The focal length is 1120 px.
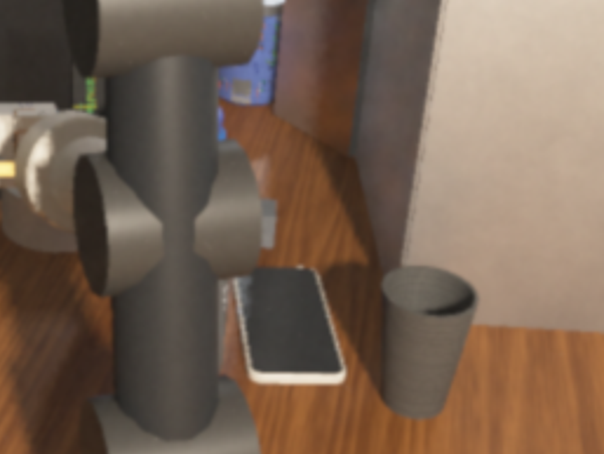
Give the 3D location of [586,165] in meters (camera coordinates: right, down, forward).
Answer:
(0.214, -0.048, 0.880)

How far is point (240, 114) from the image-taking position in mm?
1266

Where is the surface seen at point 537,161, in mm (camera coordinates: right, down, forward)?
(177, -51, 875)

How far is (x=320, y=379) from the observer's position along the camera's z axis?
0.851 meters

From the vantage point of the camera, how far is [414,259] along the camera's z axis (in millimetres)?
913

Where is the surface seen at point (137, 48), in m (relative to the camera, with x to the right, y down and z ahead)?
(-0.068, -0.074, 0.457)

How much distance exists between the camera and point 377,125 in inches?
42.02

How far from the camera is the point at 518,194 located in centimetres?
88.9

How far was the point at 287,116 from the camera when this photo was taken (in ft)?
4.097

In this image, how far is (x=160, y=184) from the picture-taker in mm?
486

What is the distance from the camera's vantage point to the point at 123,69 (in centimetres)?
46.8

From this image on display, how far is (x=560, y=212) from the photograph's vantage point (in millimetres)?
899
